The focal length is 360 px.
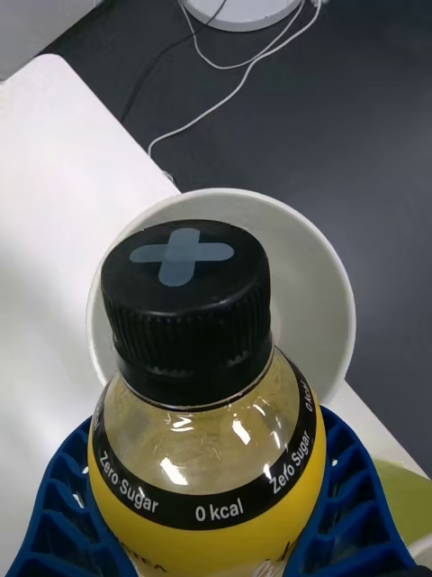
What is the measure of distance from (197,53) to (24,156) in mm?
1166

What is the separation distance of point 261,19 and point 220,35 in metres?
0.170

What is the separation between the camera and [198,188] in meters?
1.314

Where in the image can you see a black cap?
[185,301]

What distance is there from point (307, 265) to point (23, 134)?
0.538 m

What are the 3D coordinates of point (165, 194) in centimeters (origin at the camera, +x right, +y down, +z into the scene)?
(-7.2, -14.9, 54.4)

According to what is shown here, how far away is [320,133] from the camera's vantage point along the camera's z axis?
4.295 ft

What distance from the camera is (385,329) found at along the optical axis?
1148 millimetres

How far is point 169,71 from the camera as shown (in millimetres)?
1429

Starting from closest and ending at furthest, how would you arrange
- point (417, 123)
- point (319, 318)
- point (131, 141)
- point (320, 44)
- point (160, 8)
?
point (319, 318) < point (131, 141) < point (417, 123) < point (320, 44) < point (160, 8)

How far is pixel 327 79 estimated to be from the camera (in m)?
1.352

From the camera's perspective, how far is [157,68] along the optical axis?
1.439m

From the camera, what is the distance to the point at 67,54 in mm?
1507

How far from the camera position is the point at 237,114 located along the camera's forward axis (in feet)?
4.459

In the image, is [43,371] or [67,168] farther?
[67,168]

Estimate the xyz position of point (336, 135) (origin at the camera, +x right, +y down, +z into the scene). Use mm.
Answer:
(459, -577, 1302)

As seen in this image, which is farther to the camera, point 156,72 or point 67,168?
point 156,72

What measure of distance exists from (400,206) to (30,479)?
1.296 metres
